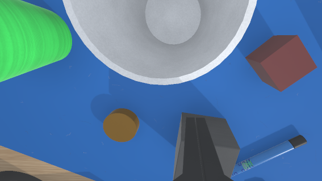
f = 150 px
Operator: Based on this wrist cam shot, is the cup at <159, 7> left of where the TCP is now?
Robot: yes
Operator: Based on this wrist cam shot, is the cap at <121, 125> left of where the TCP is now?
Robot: yes
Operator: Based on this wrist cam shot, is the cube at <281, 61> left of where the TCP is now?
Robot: no
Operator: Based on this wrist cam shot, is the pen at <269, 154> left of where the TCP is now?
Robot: no
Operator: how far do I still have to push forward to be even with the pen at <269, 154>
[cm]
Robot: 3.5 cm
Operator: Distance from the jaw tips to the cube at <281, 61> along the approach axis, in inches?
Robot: 0.4 in
